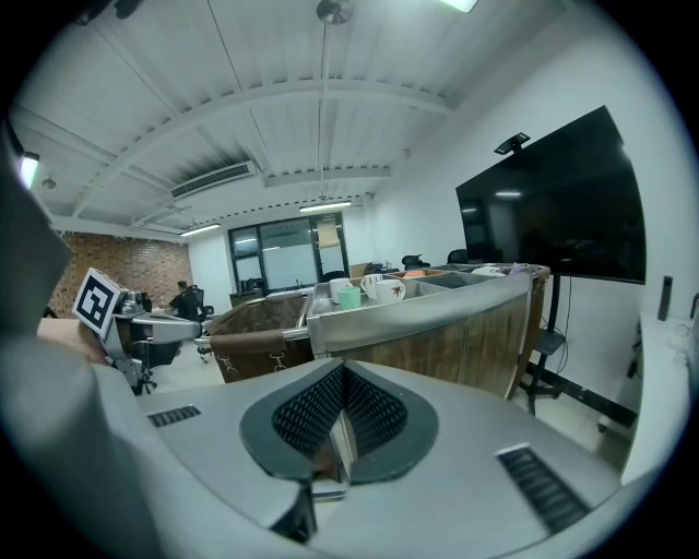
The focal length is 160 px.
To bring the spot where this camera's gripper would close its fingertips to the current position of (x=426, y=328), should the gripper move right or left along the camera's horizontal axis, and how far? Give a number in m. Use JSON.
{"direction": "right", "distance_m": 0.185}

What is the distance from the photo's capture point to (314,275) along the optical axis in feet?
14.972

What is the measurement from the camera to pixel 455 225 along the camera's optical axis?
5.647 feet

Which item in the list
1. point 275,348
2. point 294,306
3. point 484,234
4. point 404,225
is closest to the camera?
point 275,348

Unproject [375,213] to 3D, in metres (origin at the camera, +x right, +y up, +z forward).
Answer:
(0.736, 1.678, 4.007)

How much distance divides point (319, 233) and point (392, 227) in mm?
2047

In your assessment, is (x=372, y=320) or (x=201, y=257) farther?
(x=201, y=257)

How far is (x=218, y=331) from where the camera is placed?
0.394 metres

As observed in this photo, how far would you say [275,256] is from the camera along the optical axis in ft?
14.354

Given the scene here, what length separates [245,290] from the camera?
3.912 m

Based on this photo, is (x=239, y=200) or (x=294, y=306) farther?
(x=239, y=200)

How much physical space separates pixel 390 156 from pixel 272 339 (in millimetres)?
3274

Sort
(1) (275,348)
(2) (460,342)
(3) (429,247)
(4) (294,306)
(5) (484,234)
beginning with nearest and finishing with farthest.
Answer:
1. (1) (275,348)
2. (2) (460,342)
3. (4) (294,306)
4. (5) (484,234)
5. (3) (429,247)

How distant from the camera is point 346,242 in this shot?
4.388 meters

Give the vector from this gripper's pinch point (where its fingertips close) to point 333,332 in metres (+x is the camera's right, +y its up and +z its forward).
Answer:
(-0.017, -0.049, 0.200)

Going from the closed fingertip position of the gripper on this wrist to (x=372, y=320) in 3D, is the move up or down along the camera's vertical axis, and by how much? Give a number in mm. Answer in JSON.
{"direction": "down", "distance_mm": 28}

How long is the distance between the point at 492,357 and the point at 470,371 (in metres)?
0.102

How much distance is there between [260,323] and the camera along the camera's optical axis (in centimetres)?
66.6

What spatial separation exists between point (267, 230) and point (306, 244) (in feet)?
3.867

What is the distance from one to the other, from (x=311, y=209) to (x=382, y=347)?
3.684 m

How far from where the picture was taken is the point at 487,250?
988mm

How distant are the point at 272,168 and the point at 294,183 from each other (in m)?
0.468

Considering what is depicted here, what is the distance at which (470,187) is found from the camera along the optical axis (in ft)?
3.285

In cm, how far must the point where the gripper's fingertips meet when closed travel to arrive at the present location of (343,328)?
20.6

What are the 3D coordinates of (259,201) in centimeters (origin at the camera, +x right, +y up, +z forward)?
(-204.9, 184.2, 343.8)

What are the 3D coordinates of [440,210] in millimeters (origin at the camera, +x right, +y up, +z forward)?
(1244, 912, 1914)

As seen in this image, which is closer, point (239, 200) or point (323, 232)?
point (239, 200)
